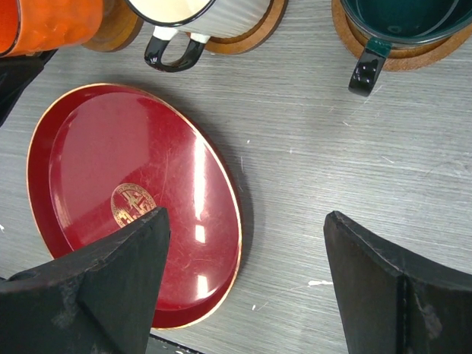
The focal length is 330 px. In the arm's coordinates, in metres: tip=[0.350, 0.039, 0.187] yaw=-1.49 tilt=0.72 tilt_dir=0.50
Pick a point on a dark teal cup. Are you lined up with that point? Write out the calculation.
Dark teal cup: pixel (405, 17)
Where the gripper would land, going straight down: (311, 154)
Gap right in the picture ≈ 0.070 m
Gap up in the picture ≈ 0.112 m
Picture right, in the arm's axes = (cos(yaw), sin(yaw)) = (cos(-1.49), sin(-1.49)) = (0.081, -0.997)
Picture up, in the arm's axes = (-sin(yaw), cos(yaw)) = (0.997, 0.081)
Move = gap right × picture right + gap up × picture up = 0.070 × (0.081, -0.997) + 0.112 × (0.997, 0.081) = (0.117, -0.061) m
Target = tip + move = (0.350, 0.039) + (0.117, -0.061) = (0.467, -0.022) m
Length of the move = √(0.117² + (-0.061)²) = 0.132 m
Lined up (within 0.02 m)? 0.132 ≥ 0.02, so no
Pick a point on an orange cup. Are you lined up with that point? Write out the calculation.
Orange cup: pixel (32, 14)
Where the gripper would land, going straight down: (311, 154)
Gap right in the picture ≈ -0.182 m
Gap up in the picture ≈ 0.110 m
Picture right, in the arm's axes = (cos(yaw), sin(yaw)) = (cos(-1.49), sin(-1.49)) = (0.081, -0.997)
Picture up, in the arm's axes = (-sin(yaw), cos(yaw)) = (0.997, 0.081)
Move = gap right × picture right + gap up × picture up = -0.182 × (0.081, -0.997) + 0.110 × (0.997, 0.081) = (0.095, 0.190) m
Target = tip + move = (0.350, 0.039) + (0.095, 0.190) = (0.445, 0.229) m
Length of the move = √(0.095² + 0.190²) = 0.212 m
Lined up (within 0.02 m)? 0.212 ≥ 0.02, so no
